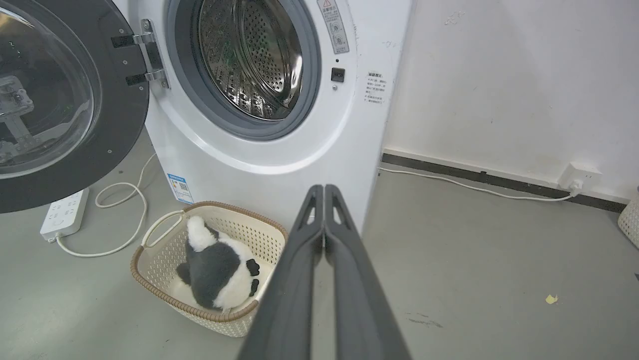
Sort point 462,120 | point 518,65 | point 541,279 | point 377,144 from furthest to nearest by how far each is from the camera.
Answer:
1. point 462,120
2. point 518,65
3. point 541,279
4. point 377,144

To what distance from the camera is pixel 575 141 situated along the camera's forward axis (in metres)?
0.783

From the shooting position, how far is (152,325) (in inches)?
20.85

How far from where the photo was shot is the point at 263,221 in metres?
0.595

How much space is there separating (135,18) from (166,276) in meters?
0.570

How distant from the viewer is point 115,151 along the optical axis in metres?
0.529

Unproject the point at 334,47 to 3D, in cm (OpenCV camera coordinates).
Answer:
(2.5, -20.9, 39.6)

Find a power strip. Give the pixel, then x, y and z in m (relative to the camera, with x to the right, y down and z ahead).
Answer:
(65, 214), at (-0.807, 0.121, 0.747)

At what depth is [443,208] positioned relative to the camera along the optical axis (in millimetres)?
870

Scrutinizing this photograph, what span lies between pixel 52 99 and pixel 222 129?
29.1 centimetres

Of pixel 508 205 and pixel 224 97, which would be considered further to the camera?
pixel 508 205

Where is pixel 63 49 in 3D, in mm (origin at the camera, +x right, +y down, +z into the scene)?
(-392, -194, 353)

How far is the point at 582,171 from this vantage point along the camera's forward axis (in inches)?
31.29

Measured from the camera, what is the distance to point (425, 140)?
966 mm

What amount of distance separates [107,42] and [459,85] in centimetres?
94.6

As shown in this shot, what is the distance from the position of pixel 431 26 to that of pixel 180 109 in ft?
2.514

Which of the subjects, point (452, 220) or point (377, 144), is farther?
point (452, 220)

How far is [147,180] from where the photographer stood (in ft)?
3.069
